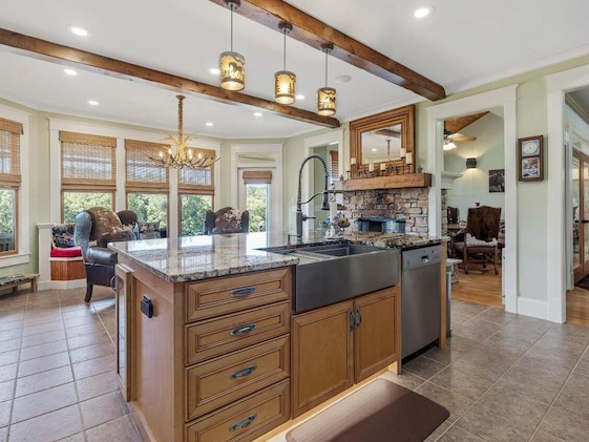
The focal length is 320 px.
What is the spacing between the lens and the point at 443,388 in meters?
2.08

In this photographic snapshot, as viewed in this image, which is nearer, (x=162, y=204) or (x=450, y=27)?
(x=450, y=27)

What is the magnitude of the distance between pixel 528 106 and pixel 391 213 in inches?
84.8

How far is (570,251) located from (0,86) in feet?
24.8

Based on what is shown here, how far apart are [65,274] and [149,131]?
2.78 meters

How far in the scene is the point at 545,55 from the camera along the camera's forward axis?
3222mm

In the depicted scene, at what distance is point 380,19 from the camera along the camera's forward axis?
8.47 feet

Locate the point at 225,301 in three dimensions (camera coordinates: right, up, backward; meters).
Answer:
(-0.29, -0.34, -1.35)

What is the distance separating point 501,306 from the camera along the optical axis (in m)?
3.77

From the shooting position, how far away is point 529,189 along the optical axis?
3.48 m

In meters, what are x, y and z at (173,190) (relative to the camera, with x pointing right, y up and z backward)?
(-2.34, 0.59, -6.20)

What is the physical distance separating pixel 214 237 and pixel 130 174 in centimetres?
394

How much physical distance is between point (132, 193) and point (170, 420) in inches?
207

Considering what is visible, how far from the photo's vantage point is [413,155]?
178 inches

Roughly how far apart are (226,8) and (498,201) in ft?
23.8

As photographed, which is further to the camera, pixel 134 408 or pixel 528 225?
pixel 528 225

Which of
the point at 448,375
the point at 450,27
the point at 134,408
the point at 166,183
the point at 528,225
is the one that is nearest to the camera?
the point at 134,408

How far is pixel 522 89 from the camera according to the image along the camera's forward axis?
3.51 metres

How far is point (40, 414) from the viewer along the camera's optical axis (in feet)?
6.03

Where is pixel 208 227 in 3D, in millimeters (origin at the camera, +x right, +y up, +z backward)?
(-1495, -105, -5563)

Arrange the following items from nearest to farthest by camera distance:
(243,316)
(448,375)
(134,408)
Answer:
1. (243,316)
2. (134,408)
3. (448,375)

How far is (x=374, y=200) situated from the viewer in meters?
5.23

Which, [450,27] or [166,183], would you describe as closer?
[450,27]
